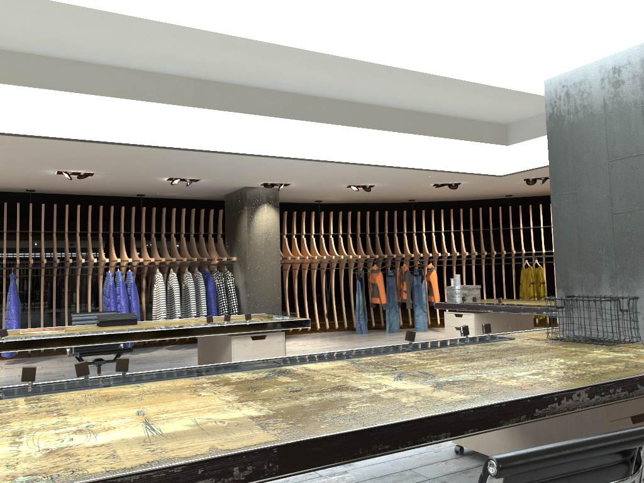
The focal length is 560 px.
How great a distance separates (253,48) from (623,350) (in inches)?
117

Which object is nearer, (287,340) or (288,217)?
(287,340)

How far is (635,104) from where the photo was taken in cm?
338

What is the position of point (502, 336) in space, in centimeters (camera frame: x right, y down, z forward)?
(125, 72, 384)

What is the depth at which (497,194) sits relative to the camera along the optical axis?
465 inches

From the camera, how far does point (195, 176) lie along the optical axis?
868cm

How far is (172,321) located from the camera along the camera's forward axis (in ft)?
19.5

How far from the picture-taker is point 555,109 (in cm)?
388

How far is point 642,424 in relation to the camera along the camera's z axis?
2896 mm

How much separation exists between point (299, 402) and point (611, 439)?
1.13 metres

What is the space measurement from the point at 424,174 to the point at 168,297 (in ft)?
16.1

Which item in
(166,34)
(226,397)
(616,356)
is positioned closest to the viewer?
(226,397)

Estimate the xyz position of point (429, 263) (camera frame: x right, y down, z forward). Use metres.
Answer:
(4.98, 1.45, 25.92)

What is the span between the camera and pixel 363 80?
455cm

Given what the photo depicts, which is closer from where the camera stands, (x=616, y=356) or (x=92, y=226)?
(x=616, y=356)

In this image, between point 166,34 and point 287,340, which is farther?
point 287,340

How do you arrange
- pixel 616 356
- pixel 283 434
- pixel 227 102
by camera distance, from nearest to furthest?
1. pixel 283 434
2. pixel 616 356
3. pixel 227 102

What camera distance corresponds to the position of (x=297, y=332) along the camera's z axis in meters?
11.8

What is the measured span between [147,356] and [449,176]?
5690 mm

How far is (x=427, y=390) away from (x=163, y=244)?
29.0 feet

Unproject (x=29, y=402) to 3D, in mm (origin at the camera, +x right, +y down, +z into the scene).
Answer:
(-1132, 660, 2161)

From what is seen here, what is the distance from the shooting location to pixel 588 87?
3.66 metres

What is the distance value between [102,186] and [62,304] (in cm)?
768
